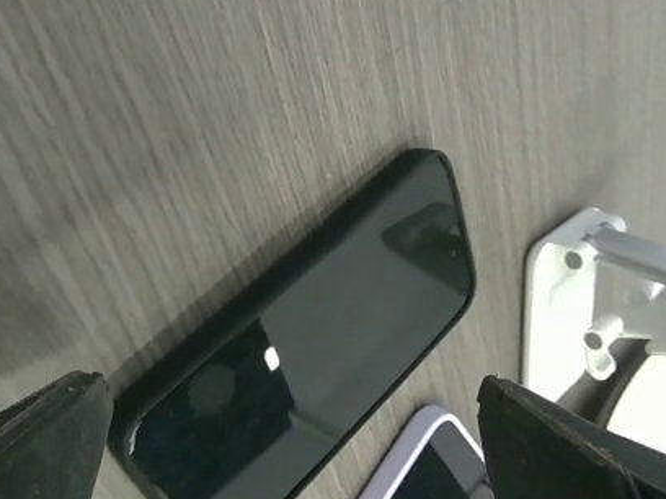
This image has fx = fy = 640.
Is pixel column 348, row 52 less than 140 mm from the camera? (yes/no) no
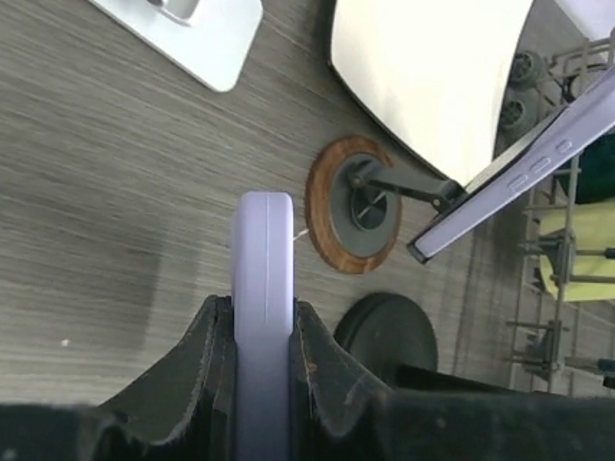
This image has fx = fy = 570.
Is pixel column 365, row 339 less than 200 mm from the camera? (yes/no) no
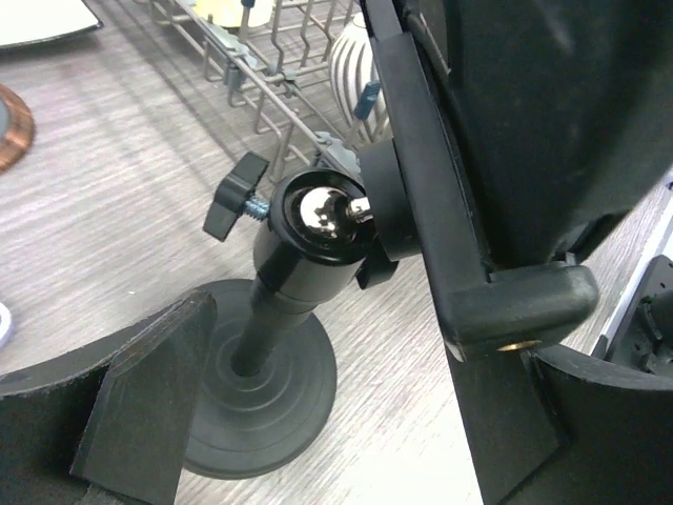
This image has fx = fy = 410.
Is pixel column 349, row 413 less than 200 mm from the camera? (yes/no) no
